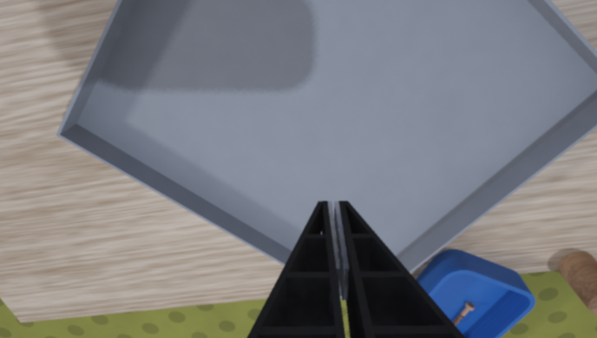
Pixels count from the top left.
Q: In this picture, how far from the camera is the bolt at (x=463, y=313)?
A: 0.329 meters
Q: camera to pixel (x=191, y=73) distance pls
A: 0.234 meters
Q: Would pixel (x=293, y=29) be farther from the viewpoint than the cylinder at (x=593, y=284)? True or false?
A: false
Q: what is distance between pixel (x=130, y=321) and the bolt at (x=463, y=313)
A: 0.327 meters
